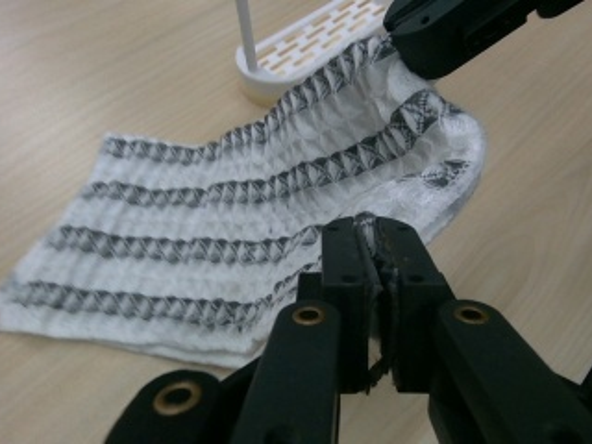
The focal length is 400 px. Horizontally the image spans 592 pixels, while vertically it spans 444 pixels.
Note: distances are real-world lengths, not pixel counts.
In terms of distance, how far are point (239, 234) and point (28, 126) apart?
0.192 metres

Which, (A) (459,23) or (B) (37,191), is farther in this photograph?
(B) (37,191)

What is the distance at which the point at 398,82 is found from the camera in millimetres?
128

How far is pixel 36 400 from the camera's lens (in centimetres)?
20.2

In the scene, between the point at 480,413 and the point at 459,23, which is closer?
the point at 480,413

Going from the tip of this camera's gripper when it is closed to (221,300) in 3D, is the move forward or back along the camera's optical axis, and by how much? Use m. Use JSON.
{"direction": "forward", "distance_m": 0.108}

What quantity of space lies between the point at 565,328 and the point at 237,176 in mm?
205

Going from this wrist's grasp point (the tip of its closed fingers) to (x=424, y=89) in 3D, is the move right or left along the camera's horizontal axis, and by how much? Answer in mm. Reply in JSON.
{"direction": "right", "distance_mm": 23}

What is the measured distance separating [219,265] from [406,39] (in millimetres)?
156

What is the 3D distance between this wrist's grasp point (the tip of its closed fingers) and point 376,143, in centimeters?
4.2

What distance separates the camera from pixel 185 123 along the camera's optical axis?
299mm

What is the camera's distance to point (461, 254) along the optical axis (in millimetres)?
227

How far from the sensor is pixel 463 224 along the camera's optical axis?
0.780 ft

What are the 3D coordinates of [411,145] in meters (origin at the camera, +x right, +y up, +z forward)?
(0.036, 0.024, 0.123)

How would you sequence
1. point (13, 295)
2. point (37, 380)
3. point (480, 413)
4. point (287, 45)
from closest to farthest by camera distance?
1. point (480, 413)
2. point (37, 380)
3. point (13, 295)
4. point (287, 45)

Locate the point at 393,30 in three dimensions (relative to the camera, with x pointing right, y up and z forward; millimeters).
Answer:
(33, 65, 132)

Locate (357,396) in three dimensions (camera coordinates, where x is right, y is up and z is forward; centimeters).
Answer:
(3.0, -8.4, 19.0)

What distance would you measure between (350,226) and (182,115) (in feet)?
0.789

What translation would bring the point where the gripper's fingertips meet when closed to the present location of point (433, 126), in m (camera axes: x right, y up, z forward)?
(0.019, 0.034, 0.002)

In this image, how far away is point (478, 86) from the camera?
0.302 metres

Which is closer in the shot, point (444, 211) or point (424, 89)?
point (444, 211)

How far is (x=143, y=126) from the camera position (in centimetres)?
30.0

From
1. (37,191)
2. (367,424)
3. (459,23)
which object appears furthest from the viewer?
(37,191)

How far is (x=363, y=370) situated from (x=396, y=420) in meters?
0.129

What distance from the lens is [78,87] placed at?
0.328m

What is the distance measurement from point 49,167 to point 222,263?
5.87 inches

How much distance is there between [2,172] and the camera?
0.285 metres
